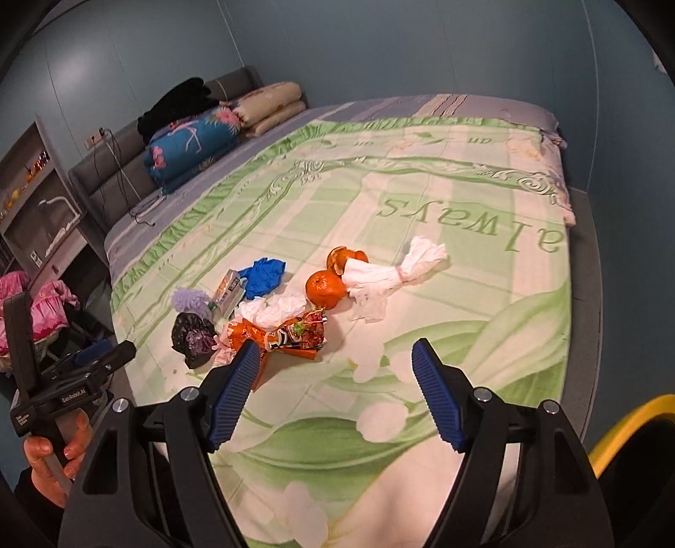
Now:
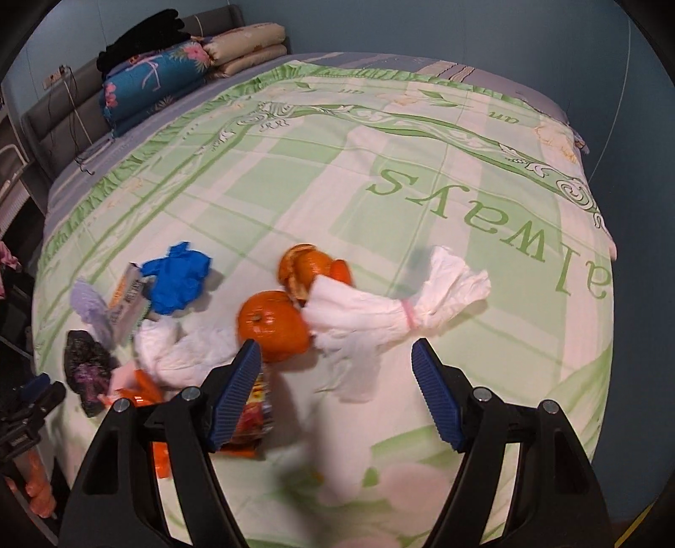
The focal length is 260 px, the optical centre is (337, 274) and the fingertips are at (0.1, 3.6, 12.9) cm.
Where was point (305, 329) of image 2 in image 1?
[344, 287]
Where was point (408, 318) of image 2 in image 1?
[398, 273]
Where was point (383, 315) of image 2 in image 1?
[384, 273]
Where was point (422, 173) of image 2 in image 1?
[411, 198]
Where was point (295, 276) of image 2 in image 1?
[336, 264]
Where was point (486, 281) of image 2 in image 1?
[443, 248]
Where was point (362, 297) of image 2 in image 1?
[372, 266]
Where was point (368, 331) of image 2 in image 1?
[377, 282]
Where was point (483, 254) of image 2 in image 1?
[449, 238]
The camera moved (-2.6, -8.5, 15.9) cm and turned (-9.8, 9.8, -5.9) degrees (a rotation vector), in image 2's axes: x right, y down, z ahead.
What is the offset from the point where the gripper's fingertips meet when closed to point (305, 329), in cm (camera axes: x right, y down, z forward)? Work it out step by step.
Match in image 1: (344, 287)
Lens distortion: small
Corrected for the turn = (344, 287) rotated by (9.8, -9.8, 5.9) degrees = (300, 241)
Shift in y = 241 − 329 = -88 px
Pixels from centre = 241 − 274 = -33 px
Depth = (focal length × move down − pixels from centre × move ahead) / shift = (260 × (-8.5) − (-33) × 15.9) / (-88) = (-2210 − (-524.7)) / (-88) = -1685.3 / (-88) = 19.2 cm
Right of the camera = (x − centre x) × depth / focal length = (305 − 337) × 19.2 / 260 = -2.4 cm
Down from the camera = (y − centre y) × depth / focal length = (329 − 274) × 19.2 / 260 = 4.1 cm
From the fingertips = (right, down, depth) − fingertips = (-2.4, 4.1, 19.2) − (0.1, 3.6, 12.9) = (-2.5, 0.5, 6.3) cm
Between the fingers? no
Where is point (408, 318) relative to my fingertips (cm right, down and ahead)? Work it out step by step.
Match in image 1: (398, 273)
Lens distortion: small
Corrected for the turn = (398, 273) rotated by (9.8, -9.8, 5.9) degrees = (355, 233)
Shift in y = 233 − 318 = -85 px
Pixels from centre = 233 − 274 = -41 px
Depth = (focal length × move down − pixels from centre × move ahead) / shift = (260 × (-8.5) − (-41) × 15.9) / (-85) = (-2210 − (-651.9)) / (-85) = -1558.1 / (-85) = 18.3 cm
Right of the camera ≈ 5.2 cm
Down from the camera ≈ 3.2 cm
From the fingertips = (right, down, depth) − fingertips = (5.2, 3.2, 18.3) − (0.1, 3.6, 12.9) = (5.1, -0.4, 5.4) cm
Between the fingers? no
